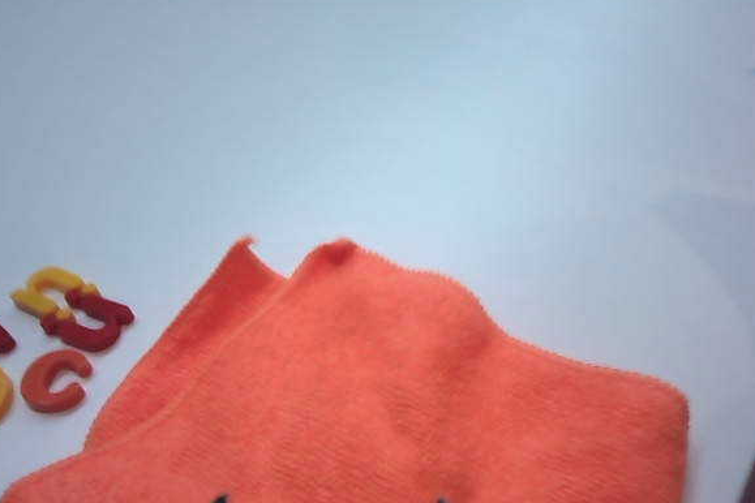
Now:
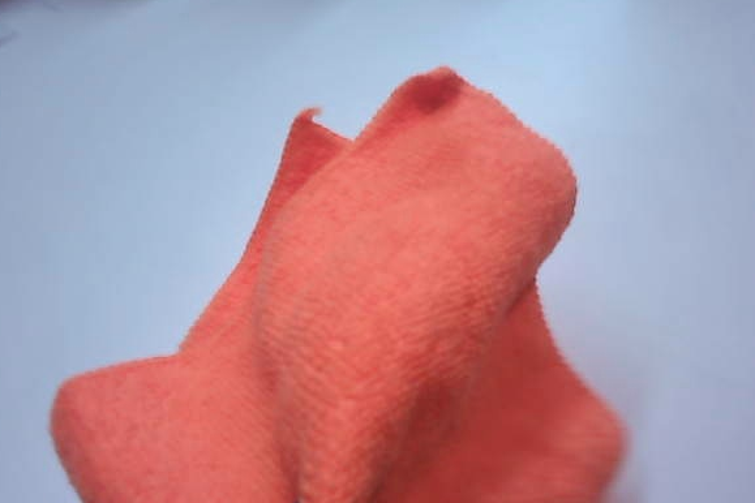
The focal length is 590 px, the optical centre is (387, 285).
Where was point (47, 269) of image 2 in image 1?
[106, 98]
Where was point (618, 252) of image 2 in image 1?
[550, 111]
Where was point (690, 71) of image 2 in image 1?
[630, 0]
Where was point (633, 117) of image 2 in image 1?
[577, 28]
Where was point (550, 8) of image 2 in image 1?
out of view
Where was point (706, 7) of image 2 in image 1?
out of view
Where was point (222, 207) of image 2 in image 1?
[243, 68]
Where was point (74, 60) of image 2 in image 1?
out of view
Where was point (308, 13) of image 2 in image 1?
out of view
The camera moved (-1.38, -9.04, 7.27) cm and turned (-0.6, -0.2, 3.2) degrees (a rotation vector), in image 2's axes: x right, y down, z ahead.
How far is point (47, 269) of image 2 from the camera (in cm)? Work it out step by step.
Match in image 1: (106, 98)
Lens distortion: small
Corrected for the turn = (106, 98) rotated by (0.6, 0.2, -3.2) degrees = (97, 107)
Shift in y = 107 - 269 = -162 px
Pixels from centre = 107 - 285 = -178 px
Depth = (focal length · move down - pixels from centre · move ahead) / shift = (590 · (-9.04) - (-178) · 7.27) / (-162) = (-5333.6 - (-1294.06)) / (-162) = -4039.54 / (-162) = 24.9 cm
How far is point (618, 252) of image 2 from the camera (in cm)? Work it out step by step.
Match in image 1: (550, 111)
Lens distortion: small
Corrected for the turn = (550, 111) rotated by (0.6, 0.2, -3.2) degrees = (543, 95)
Shift in y = 95 - 252 = -157 px
Pixels from centre = 95 - 285 = -190 px
Depth = (focal length · move down - pixels from centre · move ahead) / shift = (590 · (-9.04) - (-190) · 7.27) / (-157) = (-5333.6 - (-1381.3)) / (-157) = -3952.3 / (-157) = 25.2 cm
